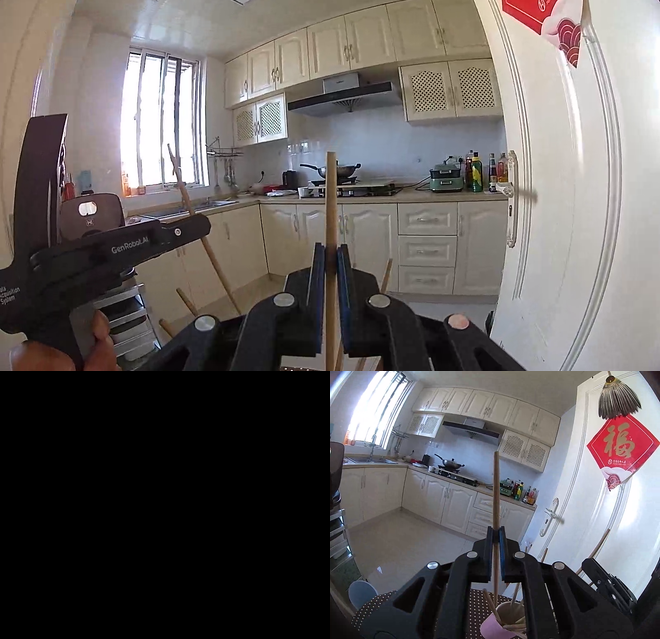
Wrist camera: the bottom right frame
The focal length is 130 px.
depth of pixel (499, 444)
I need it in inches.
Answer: 68.3in
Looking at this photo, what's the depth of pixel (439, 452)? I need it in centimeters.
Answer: 198.0cm
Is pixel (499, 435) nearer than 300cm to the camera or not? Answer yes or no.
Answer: yes
